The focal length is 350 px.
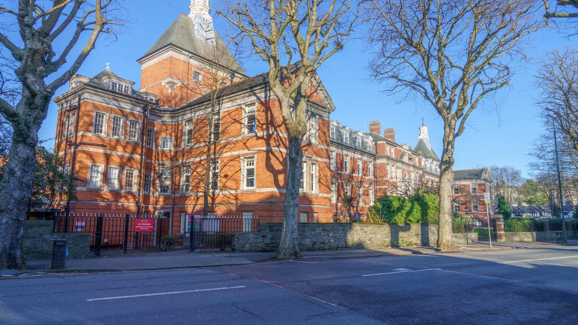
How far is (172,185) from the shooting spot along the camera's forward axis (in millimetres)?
30406

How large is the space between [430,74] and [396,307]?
1725 cm

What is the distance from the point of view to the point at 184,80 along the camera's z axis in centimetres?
3322

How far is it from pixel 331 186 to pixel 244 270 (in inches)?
1194

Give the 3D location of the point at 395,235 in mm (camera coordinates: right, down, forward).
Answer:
(6852, 4735, 22656)

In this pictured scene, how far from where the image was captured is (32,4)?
453 inches

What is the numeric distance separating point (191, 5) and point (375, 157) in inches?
1228

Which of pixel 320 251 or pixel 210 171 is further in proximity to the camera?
pixel 210 171

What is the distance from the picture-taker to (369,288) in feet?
25.7

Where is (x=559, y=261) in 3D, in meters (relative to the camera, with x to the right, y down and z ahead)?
(10.88, 3.99, 14.15)

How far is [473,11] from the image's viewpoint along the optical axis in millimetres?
18422

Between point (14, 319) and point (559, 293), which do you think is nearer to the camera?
point (14, 319)

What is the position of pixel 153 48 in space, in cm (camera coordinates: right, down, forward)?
(-1406, -1181, 3656)

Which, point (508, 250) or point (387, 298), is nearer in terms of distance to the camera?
point (387, 298)

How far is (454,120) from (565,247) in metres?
12.7

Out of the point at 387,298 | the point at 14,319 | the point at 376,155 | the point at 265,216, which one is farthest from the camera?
the point at 376,155

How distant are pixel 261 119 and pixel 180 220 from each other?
454 inches

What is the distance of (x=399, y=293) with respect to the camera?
7.47 m

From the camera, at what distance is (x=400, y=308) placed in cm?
625

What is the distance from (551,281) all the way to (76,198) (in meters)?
26.5

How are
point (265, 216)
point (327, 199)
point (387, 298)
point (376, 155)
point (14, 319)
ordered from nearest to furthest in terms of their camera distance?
point (14, 319)
point (387, 298)
point (265, 216)
point (327, 199)
point (376, 155)

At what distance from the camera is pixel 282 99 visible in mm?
15266

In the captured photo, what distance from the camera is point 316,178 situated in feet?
93.7
